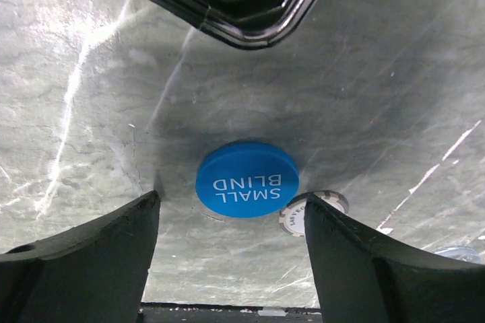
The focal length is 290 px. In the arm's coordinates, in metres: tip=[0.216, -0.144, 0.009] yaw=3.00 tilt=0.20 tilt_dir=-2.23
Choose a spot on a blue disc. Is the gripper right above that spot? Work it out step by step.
Blue disc: pixel (247, 179)
Where the gripper would land: (231, 197)
Offset right in the picture ≈ 0.008 m
Offset up in the picture ≈ 0.016 m
Picture right, in the arm's axes = (cos(yaw), sin(yaw)) = (cos(3.00), sin(3.00)) = (-0.990, 0.141)
Picture up, in the arm's axes = (-sin(yaw), cos(yaw)) = (-0.141, -0.990)
Move = offset right × picture right + offset up × picture up = 0.008 × (-0.990, 0.141) + 0.016 × (-0.141, -0.990) = (-0.010, -0.015) m
New position = tip + move = (0.216, -0.144) + (-0.010, -0.015) = (0.206, -0.159) m
Distance to move = √((-0.010)² + (-0.015)²) = 0.018 m
Lined up (within 0.02 m)? 0.018 < 0.02, so yes
